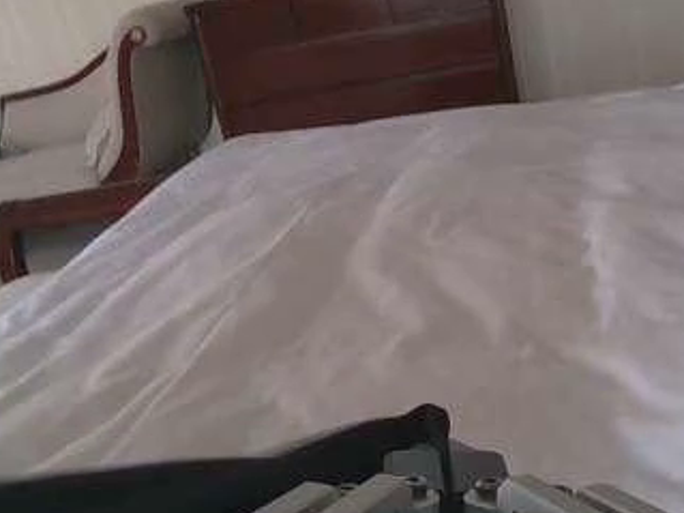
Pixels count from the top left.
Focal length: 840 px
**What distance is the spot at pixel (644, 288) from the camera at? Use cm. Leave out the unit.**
71.7

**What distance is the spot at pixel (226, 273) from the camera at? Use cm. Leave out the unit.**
98.2

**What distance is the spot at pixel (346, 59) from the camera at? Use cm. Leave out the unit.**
299.1

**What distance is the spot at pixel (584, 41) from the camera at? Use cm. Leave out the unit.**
319.4

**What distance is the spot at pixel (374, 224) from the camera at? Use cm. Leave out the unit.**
104.7

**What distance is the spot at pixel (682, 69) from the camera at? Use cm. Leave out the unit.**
314.6

